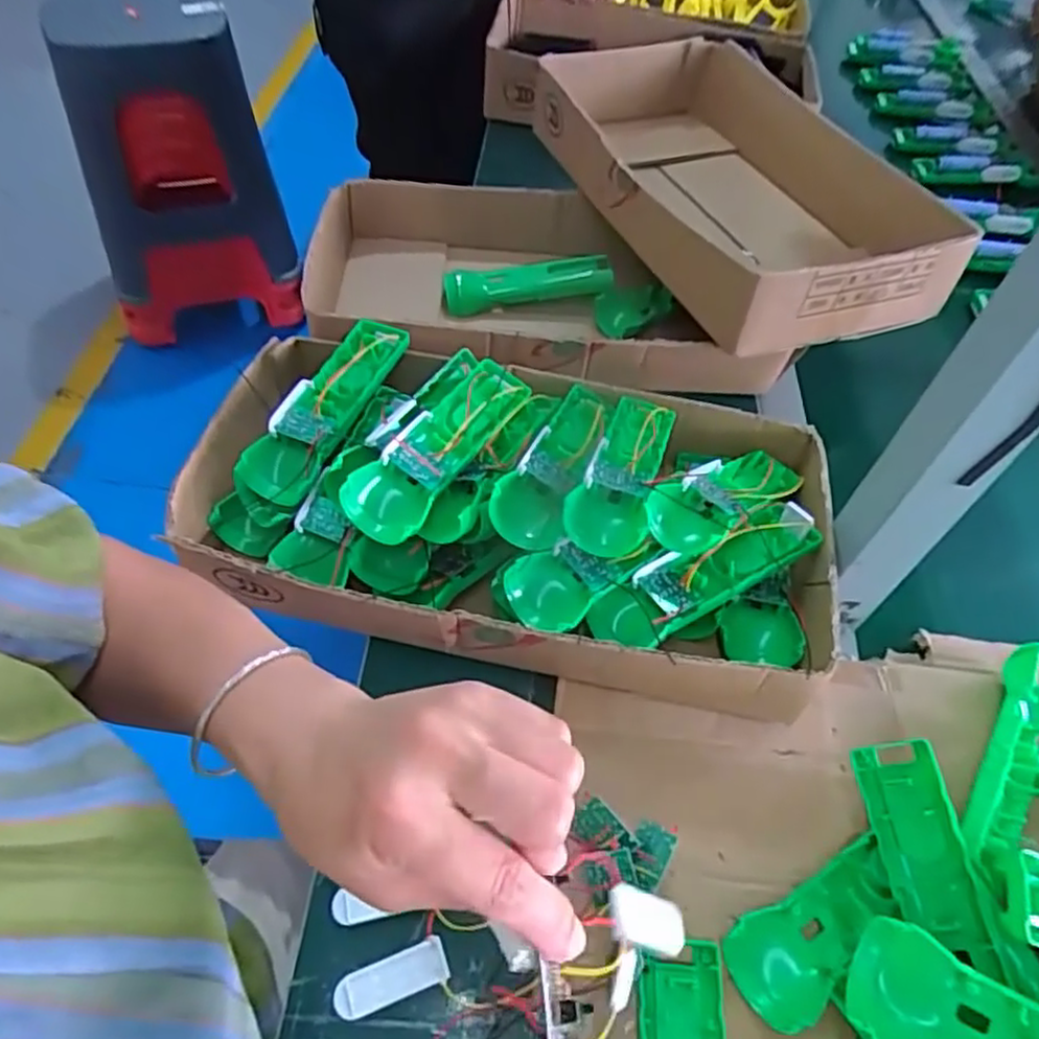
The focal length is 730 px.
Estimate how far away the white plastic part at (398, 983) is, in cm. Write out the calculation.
Edges: (333, 1008), (445, 956)
True size ≈ 6.5 cm
Apparent size = √((445 − 333)² + (1008 − 956)²) = 123 px
Depth = focal length × true size / apparent size = 730 × 6.5 / 123 = 38.6 cm
